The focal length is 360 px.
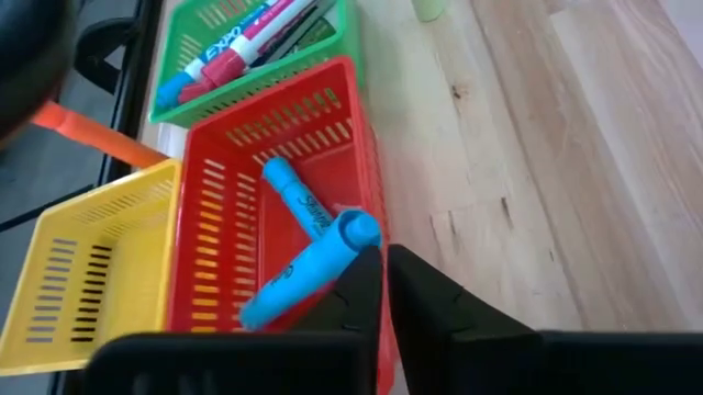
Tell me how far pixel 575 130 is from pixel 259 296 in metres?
0.18

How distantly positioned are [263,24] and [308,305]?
0.17 metres

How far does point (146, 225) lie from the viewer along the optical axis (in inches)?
11.07

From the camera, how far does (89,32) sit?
1.236 ft

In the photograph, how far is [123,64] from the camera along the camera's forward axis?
380 mm

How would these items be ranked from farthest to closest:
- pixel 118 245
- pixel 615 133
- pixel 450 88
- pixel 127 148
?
pixel 118 245, pixel 127 148, pixel 450 88, pixel 615 133

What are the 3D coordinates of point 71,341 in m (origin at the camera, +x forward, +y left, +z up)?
(0.256, 0.205, -0.103)

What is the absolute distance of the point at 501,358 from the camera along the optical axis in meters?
0.04

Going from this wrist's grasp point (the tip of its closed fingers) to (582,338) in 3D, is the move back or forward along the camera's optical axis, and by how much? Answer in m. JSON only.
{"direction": "back", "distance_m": 0.074}

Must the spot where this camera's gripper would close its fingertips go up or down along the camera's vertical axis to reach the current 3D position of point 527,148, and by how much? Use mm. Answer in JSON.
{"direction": "up", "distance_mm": 45}

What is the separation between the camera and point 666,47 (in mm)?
164

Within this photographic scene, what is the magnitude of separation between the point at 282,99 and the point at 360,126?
0.197 feet

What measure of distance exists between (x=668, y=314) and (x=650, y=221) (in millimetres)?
37

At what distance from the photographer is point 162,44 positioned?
0.39 m

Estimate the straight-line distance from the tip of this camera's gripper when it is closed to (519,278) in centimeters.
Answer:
8.4

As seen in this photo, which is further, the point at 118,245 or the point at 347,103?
the point at 118,245

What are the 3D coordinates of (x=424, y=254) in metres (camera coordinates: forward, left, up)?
(0.184, -0.037, -0.027)

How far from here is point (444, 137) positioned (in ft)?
0.66

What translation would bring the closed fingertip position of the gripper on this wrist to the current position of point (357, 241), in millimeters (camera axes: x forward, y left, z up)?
(10, 9, 5)

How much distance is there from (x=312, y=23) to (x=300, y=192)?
0.406 ft

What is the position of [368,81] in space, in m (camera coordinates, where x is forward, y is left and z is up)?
(0.240, -0.010, 0.081)

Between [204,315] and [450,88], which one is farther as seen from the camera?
[450,88]

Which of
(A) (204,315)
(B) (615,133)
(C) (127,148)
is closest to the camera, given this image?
(B) (615,133)

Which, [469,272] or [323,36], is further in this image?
[323,36]

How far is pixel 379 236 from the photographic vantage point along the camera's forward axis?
12.3cm

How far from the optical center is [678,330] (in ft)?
0.43

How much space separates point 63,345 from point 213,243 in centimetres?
15.6
